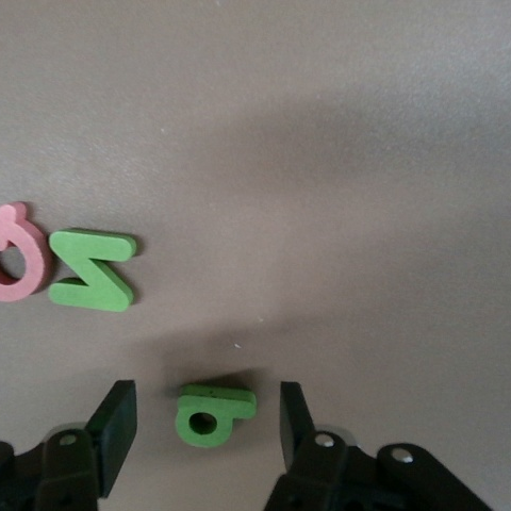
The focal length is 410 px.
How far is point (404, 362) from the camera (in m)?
0.170
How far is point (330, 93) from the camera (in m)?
0.149
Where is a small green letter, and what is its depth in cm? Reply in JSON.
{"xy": [213, 412], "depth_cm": 16.9}
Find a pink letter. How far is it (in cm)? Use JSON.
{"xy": [5, 254], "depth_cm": 16.7}
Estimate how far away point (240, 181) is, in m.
0.157
